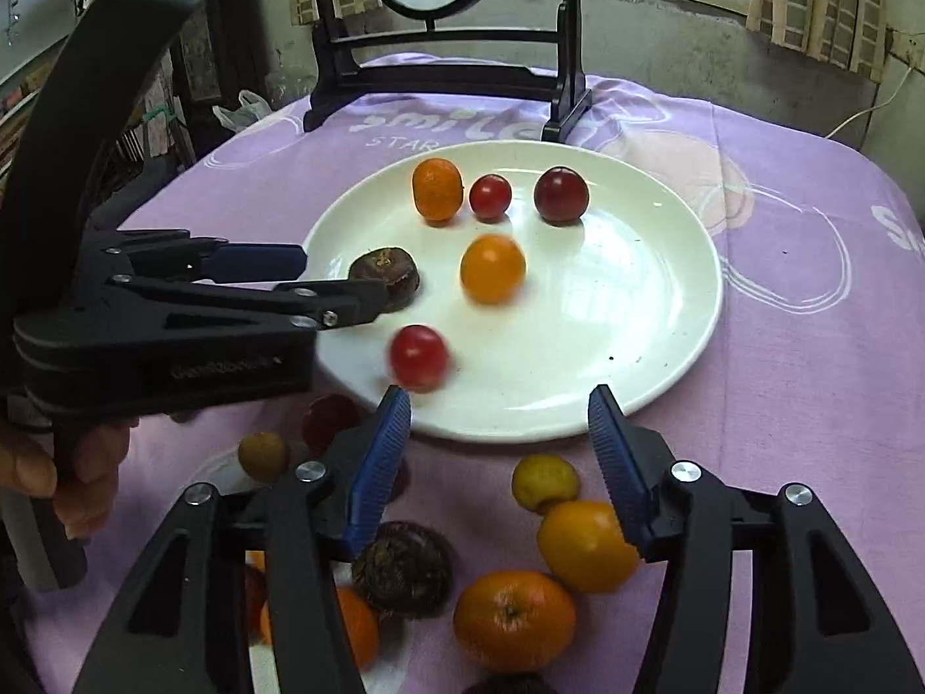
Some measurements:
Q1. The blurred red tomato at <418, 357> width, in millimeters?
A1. About 29 mm.

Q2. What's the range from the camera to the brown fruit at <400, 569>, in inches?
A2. About 4.8 in.

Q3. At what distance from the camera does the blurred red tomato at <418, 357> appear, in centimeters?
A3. About 18.0 cm.

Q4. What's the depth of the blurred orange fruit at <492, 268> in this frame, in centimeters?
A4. About 22.0 cm.

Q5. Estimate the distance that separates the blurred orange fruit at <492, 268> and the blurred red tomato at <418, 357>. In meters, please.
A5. About 0.067 m.

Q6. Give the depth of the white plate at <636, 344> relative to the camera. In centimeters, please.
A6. About 20.4 cm.

